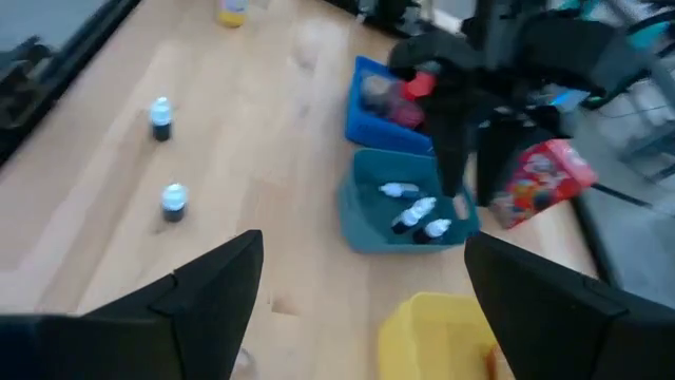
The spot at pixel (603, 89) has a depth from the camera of 22 centimeters.
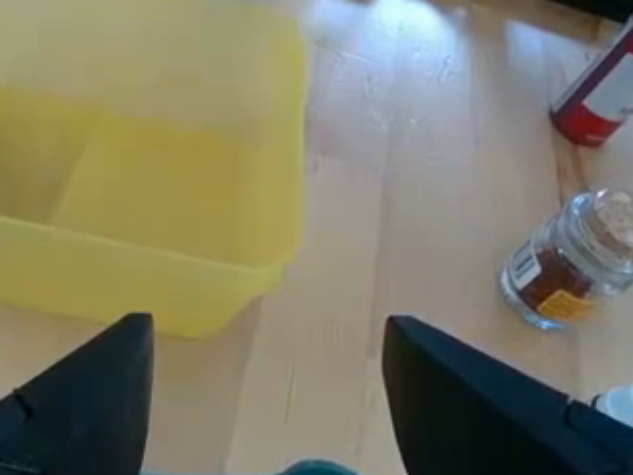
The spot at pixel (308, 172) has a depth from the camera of 32 centimeters.
